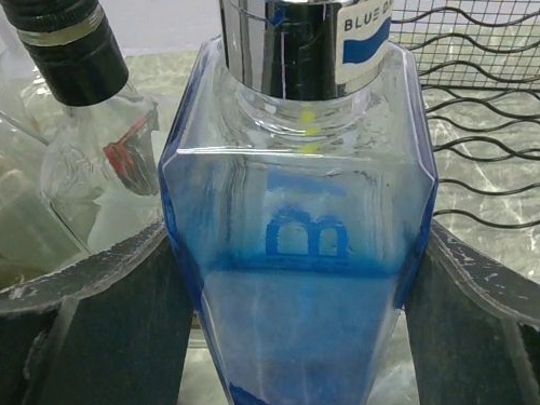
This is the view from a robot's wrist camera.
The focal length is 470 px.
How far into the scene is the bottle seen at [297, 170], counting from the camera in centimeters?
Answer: 9.4 cm.
